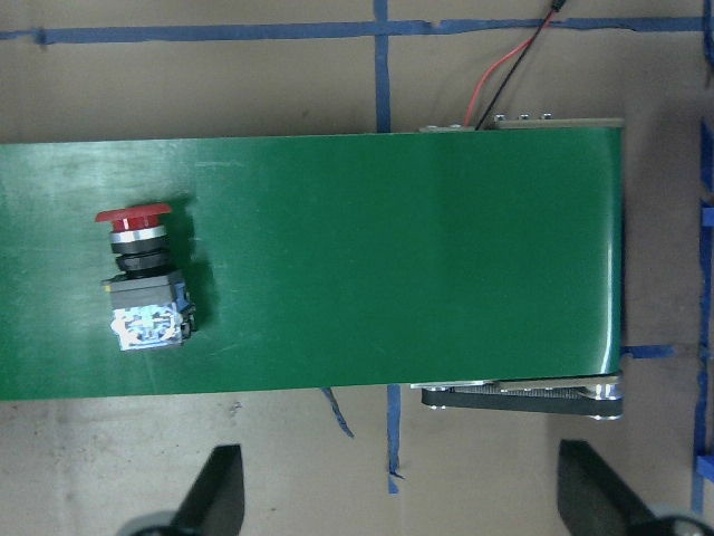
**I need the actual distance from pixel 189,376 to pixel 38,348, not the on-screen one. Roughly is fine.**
4 inches

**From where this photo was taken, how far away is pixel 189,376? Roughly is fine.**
12 inches

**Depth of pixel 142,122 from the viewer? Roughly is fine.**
14 inches

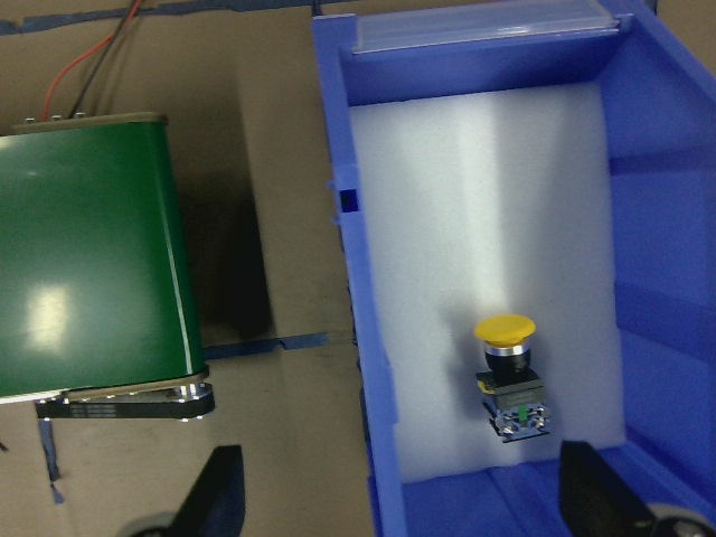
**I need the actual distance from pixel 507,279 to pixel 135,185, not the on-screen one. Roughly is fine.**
10 inches

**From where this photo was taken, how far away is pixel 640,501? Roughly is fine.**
4 inches

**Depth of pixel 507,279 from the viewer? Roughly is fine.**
14 inches

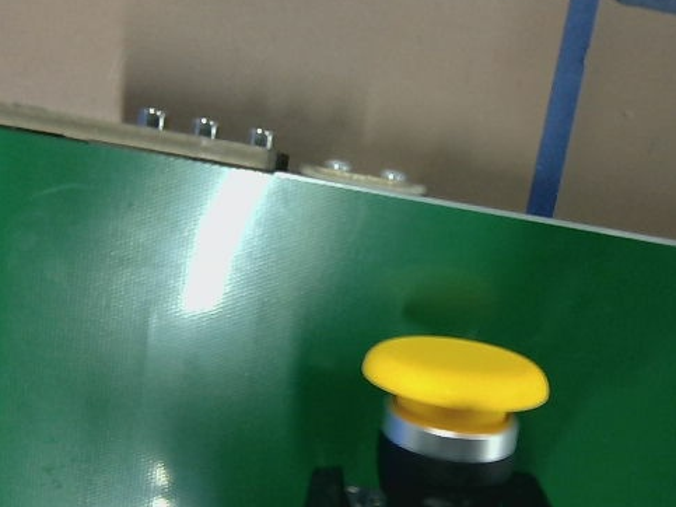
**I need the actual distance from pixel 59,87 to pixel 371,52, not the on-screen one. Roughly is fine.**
4 inches

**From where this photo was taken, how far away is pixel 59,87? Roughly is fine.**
9 inches

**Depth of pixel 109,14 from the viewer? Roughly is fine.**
9 inches

